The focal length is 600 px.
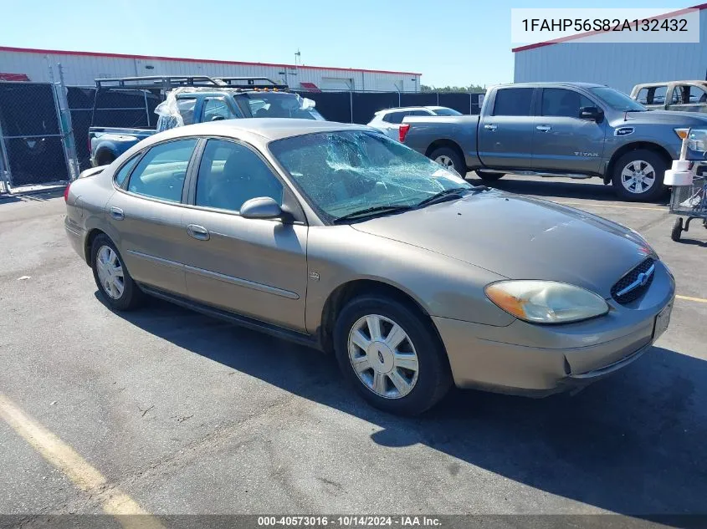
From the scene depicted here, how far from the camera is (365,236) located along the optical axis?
3328mm

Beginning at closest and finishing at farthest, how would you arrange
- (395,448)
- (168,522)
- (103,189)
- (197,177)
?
(168,522) → (395,448) → (197,177) → (103,189)

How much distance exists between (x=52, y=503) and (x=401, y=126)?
10.1m

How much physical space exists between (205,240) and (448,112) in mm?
13357

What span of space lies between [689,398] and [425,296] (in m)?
1.73

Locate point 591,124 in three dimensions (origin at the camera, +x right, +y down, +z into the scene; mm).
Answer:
(3818, -2251, 9594)

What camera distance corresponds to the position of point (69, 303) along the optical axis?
550cm

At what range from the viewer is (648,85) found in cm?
1471

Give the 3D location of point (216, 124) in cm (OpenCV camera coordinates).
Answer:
(-101, -104, 442)

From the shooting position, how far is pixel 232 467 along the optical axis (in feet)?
9.68

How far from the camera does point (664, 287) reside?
336 centimetres

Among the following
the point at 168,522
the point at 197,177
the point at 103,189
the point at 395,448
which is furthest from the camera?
the point at 103,189

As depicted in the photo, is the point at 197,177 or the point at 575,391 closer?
the point at 575,391

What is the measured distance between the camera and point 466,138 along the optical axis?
1095 cm

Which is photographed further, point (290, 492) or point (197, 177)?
point (197, 177)

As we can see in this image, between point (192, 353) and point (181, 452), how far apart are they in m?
1.30

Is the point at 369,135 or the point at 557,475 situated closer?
the point at 557,475

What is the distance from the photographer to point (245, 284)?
3842 millimetres

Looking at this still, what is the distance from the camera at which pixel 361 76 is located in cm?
4375

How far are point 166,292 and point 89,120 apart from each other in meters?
12.0

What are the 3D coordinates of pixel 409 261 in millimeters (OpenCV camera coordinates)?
(290, -13, 3100)

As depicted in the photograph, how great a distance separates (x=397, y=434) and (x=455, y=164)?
28.5ft

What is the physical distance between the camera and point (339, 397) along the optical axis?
3.62 meters
